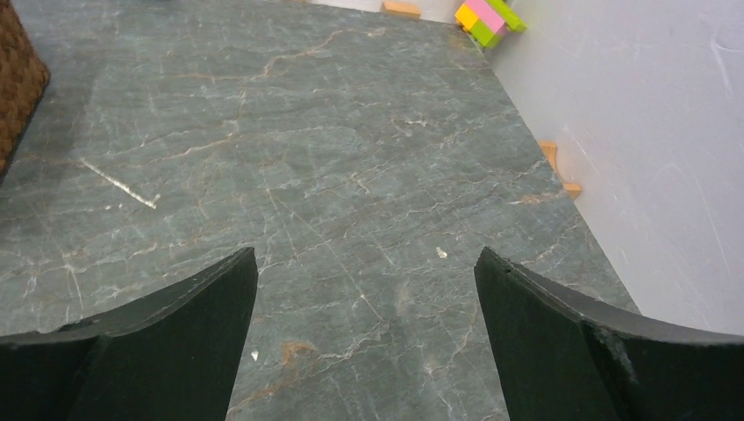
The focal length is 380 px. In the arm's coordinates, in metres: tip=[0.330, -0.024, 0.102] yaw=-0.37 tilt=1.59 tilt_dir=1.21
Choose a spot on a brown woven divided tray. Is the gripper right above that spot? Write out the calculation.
Brown woven divided tray: at (24, 72)
Going straight down, the gripper lands at: (331, 342)
Error right in the picture ≈ -0.235 m
Error up in the picture ≈ 0.163 m
Picture right, in the arm's axes = (cos(yaw), sin(yaw)) = (cos(-0.37), sin(-0.37)) = (0.932, -0.362)
Picture up, in the arm's axes = (-sin(yaw), cos(yaw)) = (0.362, 0.932)
Move = error right × picture right + error up × picture up = -0.235 × (0.932, -0.362) + 0.163 × (0.362, 0.932) = (-0.160, 0.237) m
Goal = tip + move = (0.330, -0.024) + (-0.160, 0.237) = (0.170, 0.213) m
Distance to move = √((-0.160)² + 0.237²) = 0.286 m
Lined up (within 0.02 m)? 0.286 ≥ 0.02, so no
